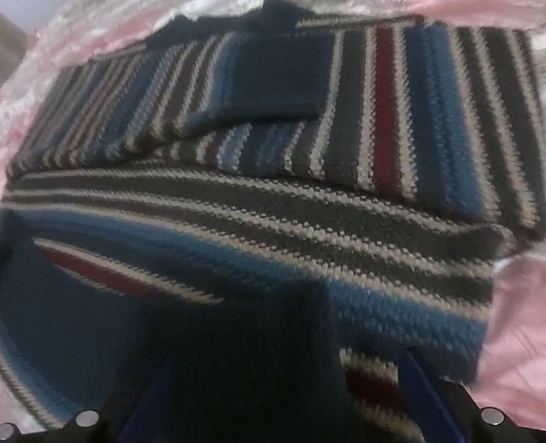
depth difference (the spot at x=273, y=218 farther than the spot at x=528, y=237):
6 cm
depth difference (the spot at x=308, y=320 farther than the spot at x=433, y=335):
2 cm
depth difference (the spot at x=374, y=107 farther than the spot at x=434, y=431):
13 cm
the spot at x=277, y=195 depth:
20 cm
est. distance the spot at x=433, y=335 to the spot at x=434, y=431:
7 cm
